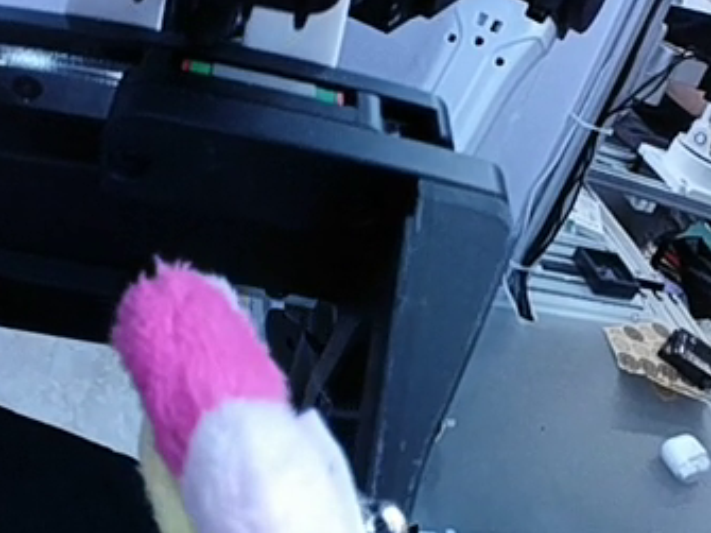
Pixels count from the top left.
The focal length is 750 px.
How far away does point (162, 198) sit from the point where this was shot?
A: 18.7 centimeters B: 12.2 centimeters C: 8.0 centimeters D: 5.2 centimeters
B: 12.2 centimeters
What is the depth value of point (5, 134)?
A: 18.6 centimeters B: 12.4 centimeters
B: 12.4 centimeters
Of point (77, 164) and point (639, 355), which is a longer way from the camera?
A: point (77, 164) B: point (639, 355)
B: point (639, 355)
